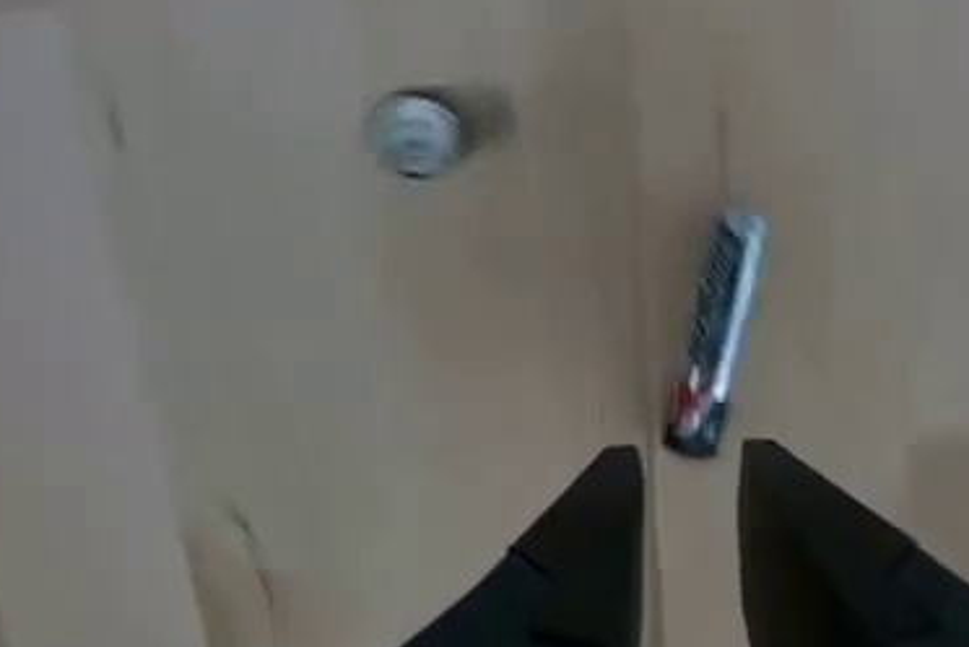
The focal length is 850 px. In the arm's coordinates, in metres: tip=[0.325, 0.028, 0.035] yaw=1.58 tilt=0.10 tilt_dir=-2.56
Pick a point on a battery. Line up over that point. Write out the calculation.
Battery: pixel (731, 276)
Spot straight below the gripper: (664, 381)
Offset right in the image ≈ 0.010 m
Offset up in the image ≈ 0.019 m
Image right, in the arm's axes = (cos(yaw), sin(yaw)) = (cos(1.58), sin(1.58)) = (-0.009, 1.000)
Image up, in the arm's axes = (-sin(yaw), cos(yaw)) = (-1.000, -0.009)
Move = offset right × image right + offset up × image up = 0.010 × (-0.009, 1.000) + 0.019 × (-1.000, -0.009) = (-0.019, 0.010) m
Target = tip + move = (0.325, 0.028) + (-0.019, 0.010) = (0.306, 0.038) m
Length of the move = √((-0.019)² + 0.010²) = 0.021 m
Lined up before moving (within 0.02 m)? 0.021 ≥ 0.02, so no
